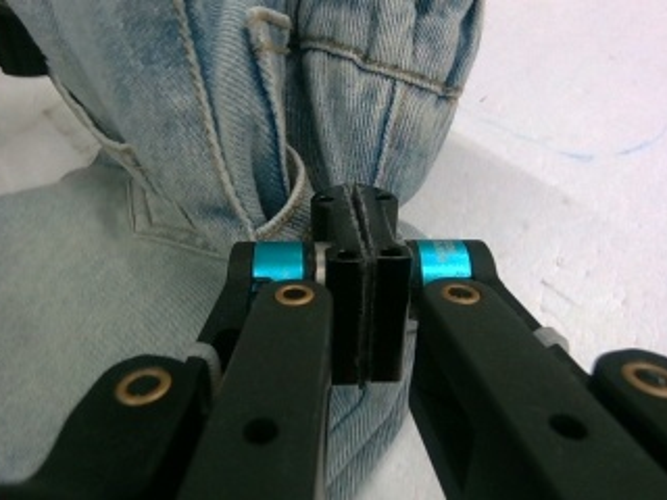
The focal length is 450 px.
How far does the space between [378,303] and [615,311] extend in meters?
0.114

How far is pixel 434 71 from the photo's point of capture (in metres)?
0.151

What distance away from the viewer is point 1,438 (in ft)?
0.506

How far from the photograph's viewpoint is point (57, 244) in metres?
0.199

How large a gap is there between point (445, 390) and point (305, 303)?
0.088ft

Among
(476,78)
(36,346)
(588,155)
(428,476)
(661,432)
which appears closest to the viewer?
(661,432)

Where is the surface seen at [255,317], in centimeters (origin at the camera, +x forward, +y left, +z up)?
(7.0, 1.2, -1.0)

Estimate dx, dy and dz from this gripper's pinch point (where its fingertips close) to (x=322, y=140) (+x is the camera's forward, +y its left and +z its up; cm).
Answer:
(3.8, 0.8, 4.3)

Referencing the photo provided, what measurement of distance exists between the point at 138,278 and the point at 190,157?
3.18 inches

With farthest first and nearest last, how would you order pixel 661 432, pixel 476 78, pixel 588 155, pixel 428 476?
1. pixel 476 78
2. pixel 588 155
3. pixel 428 476
4. pixel 661 432

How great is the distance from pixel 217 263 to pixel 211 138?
0.232 ft

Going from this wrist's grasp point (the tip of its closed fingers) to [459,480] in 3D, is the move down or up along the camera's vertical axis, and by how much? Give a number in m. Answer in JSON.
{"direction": "down", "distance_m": 0.028}

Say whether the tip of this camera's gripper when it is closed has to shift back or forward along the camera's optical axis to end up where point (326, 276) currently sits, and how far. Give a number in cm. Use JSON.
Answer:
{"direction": "back", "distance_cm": 2.2}

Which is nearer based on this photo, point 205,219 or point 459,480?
point 459,480

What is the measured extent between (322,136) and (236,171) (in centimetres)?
3.3

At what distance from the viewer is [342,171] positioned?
153 millimetres

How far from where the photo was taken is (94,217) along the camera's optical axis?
0.683ft

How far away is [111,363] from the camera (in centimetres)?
16.8

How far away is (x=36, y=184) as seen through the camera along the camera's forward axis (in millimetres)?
244

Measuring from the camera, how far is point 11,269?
0.624ft

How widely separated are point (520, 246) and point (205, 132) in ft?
0.418

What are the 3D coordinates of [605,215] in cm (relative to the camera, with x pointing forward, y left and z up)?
(18.7, -11.0, 1.4)

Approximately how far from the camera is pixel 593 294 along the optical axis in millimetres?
167

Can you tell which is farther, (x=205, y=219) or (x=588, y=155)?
(x=588, y=155)

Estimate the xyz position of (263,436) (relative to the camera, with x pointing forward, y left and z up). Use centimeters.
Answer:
(5.1, 0.8, -2.1)

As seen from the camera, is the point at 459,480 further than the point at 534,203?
No

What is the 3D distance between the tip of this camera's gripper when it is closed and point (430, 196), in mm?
104
